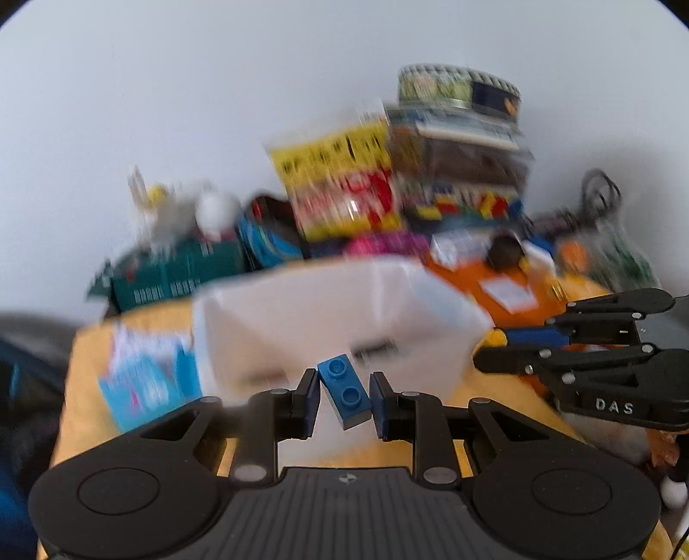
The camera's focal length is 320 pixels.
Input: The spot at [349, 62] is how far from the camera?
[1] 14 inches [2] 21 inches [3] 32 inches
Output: [2]
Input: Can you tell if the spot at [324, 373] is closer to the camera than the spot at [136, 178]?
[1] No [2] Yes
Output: [2]
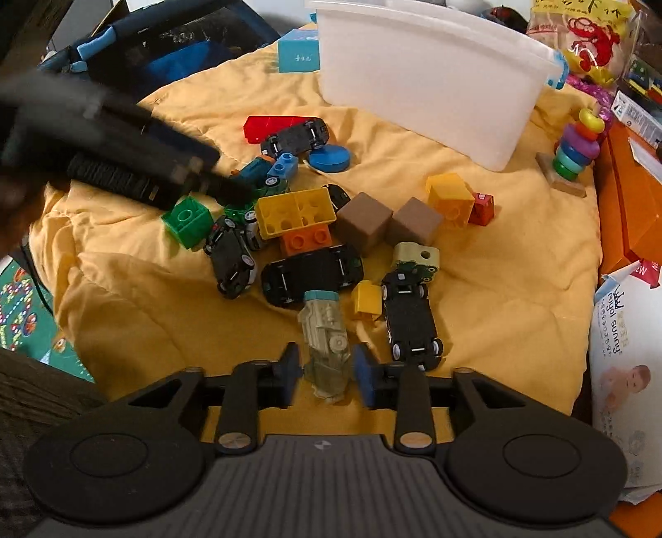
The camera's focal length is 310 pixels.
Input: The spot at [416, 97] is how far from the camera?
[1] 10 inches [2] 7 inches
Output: [1]
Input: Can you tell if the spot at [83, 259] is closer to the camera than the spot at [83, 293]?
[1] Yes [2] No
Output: [2]
